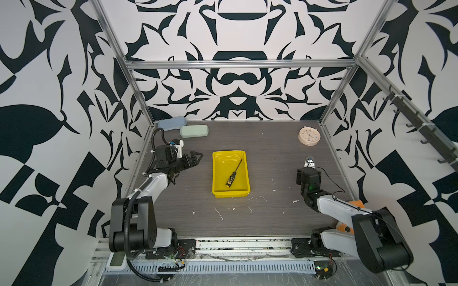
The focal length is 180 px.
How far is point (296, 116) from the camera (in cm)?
125.9
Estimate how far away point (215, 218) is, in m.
0.842
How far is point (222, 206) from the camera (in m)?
0.877
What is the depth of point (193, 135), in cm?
113.6
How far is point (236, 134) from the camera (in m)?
1.144
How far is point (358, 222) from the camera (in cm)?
44.7
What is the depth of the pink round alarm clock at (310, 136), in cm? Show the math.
Physical span ≈ 14.0 cm
Endpoints: (298, 136), (321, 136)
Span in pixels = 321 − 298 = 23 px
Distance from the camera = focal length × physical span ÷ span in pixels = 180 × 14.0 ÷ 23 = 109.6 cm
